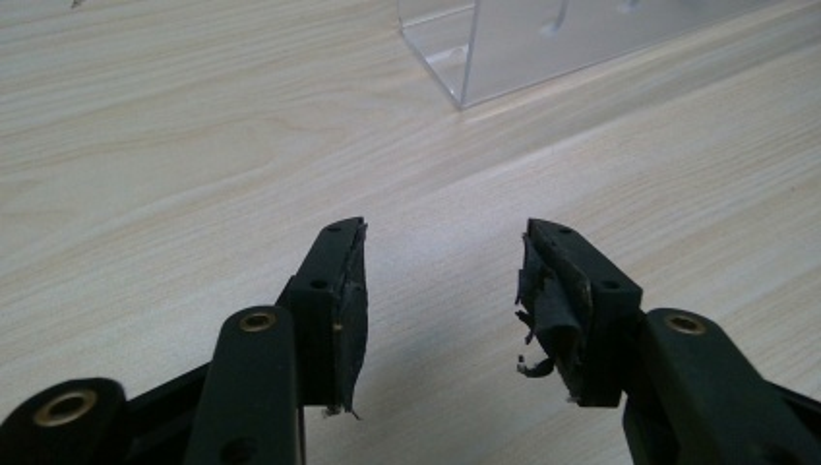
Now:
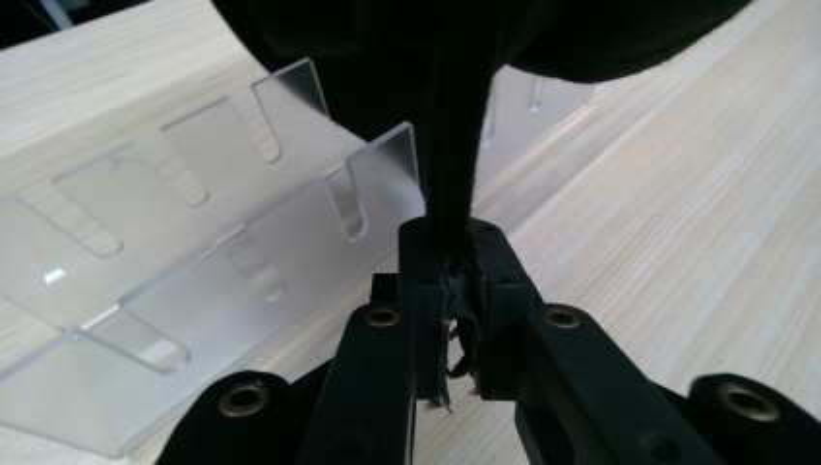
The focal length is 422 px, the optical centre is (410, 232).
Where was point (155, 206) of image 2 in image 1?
out of view
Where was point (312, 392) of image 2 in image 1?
on the gripper
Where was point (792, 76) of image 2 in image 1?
out of view
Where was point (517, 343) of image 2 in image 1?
on the gripper
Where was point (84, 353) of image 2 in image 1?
out of view
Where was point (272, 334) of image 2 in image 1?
[584, 61]
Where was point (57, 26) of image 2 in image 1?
out of view
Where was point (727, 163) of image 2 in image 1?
out of view
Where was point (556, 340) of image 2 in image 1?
on the gripper
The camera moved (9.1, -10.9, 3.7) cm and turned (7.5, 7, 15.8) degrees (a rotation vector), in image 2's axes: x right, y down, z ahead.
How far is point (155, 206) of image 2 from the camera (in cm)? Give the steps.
Same point in image 1: out of view, so can't triangulate
Depth by eye ≈ 17.2 cm
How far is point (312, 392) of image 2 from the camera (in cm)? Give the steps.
Same point in image 1: it moves with the camera, so can't triangulate
Depth by eye ≈ 6.6 cm
